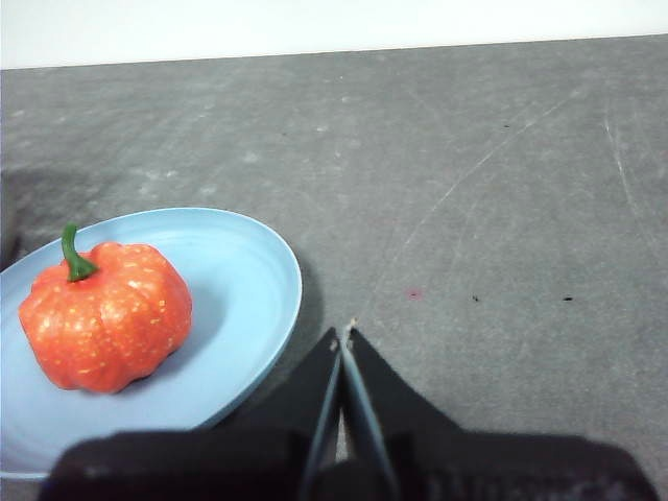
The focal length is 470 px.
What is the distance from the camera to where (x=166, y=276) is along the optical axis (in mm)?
245

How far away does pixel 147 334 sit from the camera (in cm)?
23.5

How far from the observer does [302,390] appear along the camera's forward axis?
0.301 feet

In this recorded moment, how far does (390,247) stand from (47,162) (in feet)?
1.255

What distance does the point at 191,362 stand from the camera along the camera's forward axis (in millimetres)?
264

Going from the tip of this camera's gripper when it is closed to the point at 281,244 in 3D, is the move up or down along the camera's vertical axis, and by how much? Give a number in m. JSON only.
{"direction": "up", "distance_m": 0.029}

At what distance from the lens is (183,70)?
2.320ft

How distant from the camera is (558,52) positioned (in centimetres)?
63.4

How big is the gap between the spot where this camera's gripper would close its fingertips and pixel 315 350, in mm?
23

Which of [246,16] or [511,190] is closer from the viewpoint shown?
[511,190]

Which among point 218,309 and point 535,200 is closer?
point 218,309

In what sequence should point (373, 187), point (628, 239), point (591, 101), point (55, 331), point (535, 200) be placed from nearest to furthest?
point (55, 331) → point (628, 239) → point (535, 200) → point (373, 187) → point (591, 101)

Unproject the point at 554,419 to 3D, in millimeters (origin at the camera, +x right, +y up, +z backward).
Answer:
(100, -80, -222)

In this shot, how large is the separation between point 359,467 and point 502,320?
200mm

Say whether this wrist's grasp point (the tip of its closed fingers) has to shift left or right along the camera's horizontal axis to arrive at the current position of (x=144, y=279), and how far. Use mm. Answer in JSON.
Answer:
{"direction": "left", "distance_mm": 100}

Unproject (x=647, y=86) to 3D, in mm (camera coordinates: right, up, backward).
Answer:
(336, 180, -519)

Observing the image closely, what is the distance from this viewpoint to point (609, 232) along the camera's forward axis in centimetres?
32.6

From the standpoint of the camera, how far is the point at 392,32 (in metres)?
0.704

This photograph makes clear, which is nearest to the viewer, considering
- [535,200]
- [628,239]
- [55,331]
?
[55,331]

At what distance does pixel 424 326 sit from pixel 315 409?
7.73 inches

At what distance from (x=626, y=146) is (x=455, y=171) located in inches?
6.07

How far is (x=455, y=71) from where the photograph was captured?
60.9cm

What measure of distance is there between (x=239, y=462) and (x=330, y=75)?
0.638 metres

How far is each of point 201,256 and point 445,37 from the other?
21.54 inches

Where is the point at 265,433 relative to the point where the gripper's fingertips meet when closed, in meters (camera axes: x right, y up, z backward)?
(-0.009, 0.003, 0.076)

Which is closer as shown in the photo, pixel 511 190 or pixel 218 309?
pixel 218 309

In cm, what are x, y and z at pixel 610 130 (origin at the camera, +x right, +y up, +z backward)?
(25.0, 11.1, -44.3)
